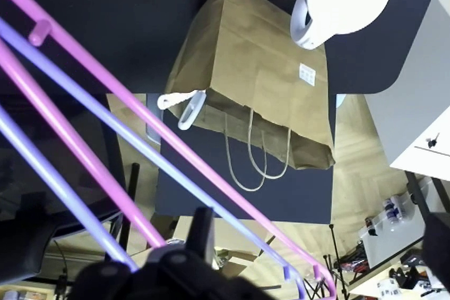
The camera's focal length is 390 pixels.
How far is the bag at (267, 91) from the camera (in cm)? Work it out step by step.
True span ≈ 29.0 cm
Edges: (185, 40), (330, 130)
Span in pixels = √((330 - 185)² + (130 - 40)²) = 171 px
Depth = focal length × true span / span in pixels = 390 × 29.0 / 171 = 66.1 cm
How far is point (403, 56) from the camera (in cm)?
86.5
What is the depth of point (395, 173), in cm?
241.6
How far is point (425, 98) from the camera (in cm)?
136.3
